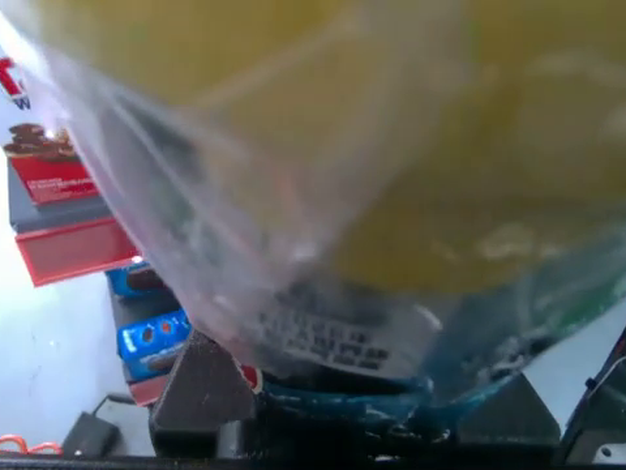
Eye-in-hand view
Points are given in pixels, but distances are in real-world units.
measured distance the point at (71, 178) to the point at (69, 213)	2.5 centimeters
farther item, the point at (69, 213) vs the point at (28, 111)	The point at (69, 213)
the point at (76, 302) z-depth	64.7 centimeters
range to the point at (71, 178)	27.4 centimeters
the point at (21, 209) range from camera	27.3 centimeters
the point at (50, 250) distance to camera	27.8 centimeters
